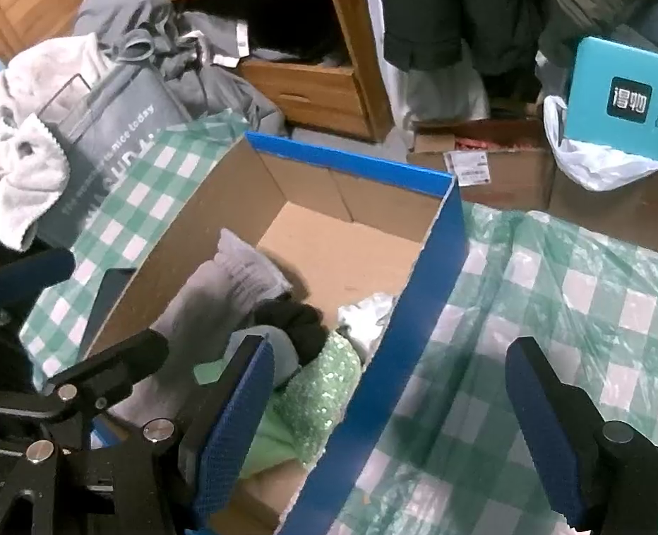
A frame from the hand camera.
What is the true 3D distance from the surface at (479,273) to the surface at (224,3)? Report lengths in m. No need to be exact. Number only.
Answer: 1.01
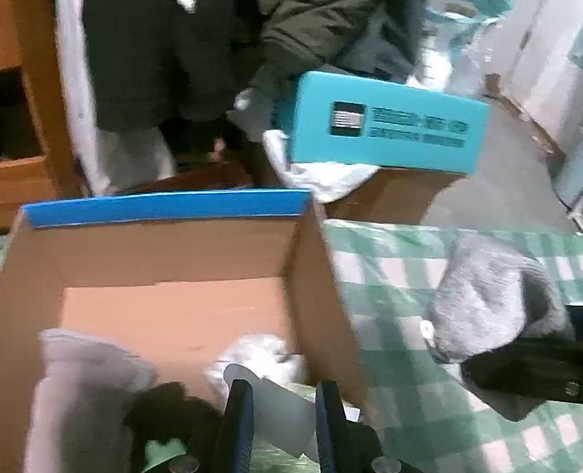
What is the true 3D distance from the surface at (494,447) to the surface at (159,215)? Report lengths in m. No need to be exact. Number only.
Answer: 0.35
